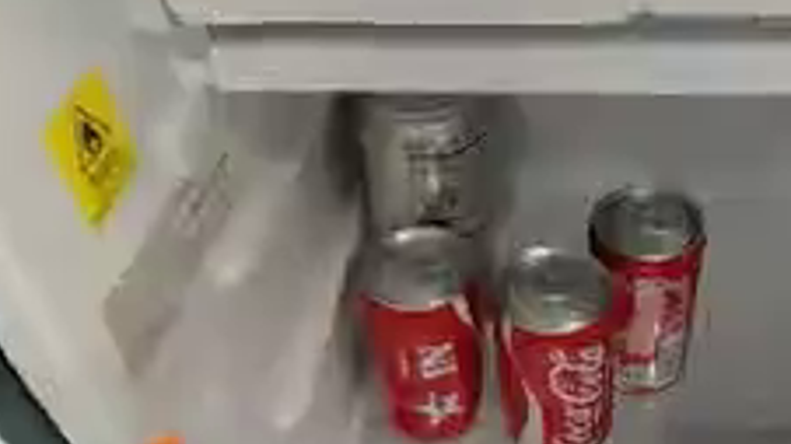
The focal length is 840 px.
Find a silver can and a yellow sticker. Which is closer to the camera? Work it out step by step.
Silver can: at (425, 166), depth ≈ 40.3 cm
Yellow sticker: at (92, 148), depth ≈ 22.0 cm
Depths: 22.0 < 40.3
Answer: yellow sticker
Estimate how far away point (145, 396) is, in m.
0.252
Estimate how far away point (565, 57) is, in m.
0.243
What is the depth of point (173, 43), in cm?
24.7
